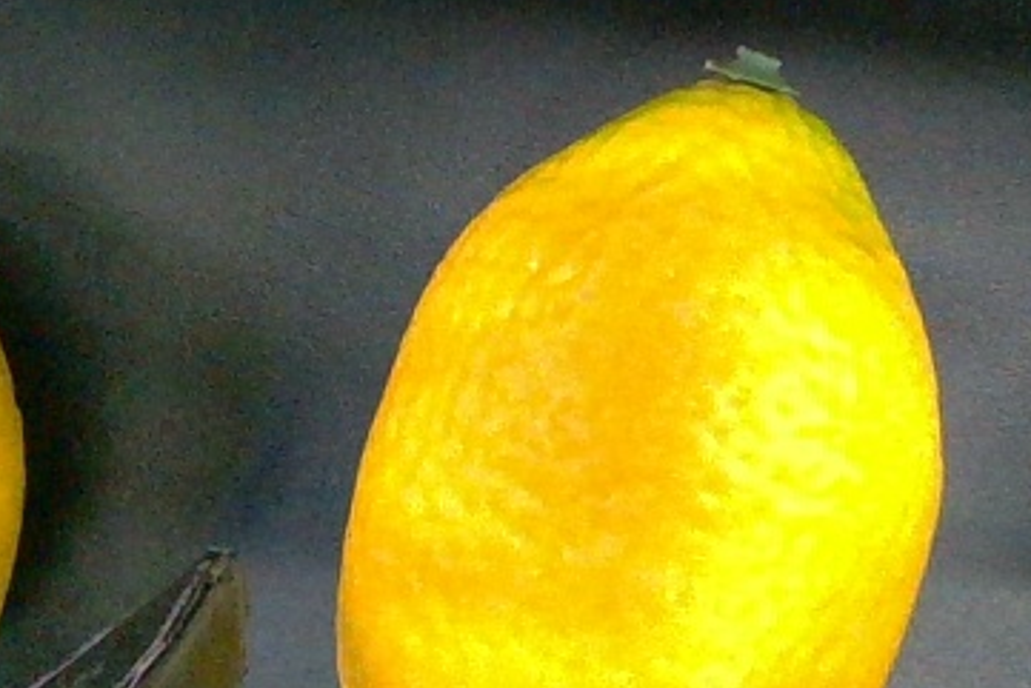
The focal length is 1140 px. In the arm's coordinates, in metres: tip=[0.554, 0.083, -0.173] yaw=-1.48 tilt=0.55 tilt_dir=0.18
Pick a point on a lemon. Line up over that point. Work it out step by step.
Lemon: at (641, 503)
Going straight down, the gripper lands at: (695, 596)
Offset right in the picture ≈ -0.005 m
Offset up in the picture ≈ 0.009 m
Picture right, in the arm's axes = (cos(yaw), sin(yaw)) = (cos(-1.48), sin(-1.48)) = (0.091, -0.996)
Picture up, in the arm's axes = (-sin(yaw), cos(yaw)) = (0.996, 0.091)
Move = offset right × picture right + offset up × picture up = -0.005 × (0.091, -0.996) + 0.009 × (0.996, 0.091) = (0.009, 0.006) m
Target = tip + move = (0.554, 0.083) + (0.009, 0.006) = (0.563, 0.089) m
Distance to move = √(0.009² + 0.006²) = 0.011 m
Already lined up (within 0.02 m)? 0.011 < 0.02, so yes
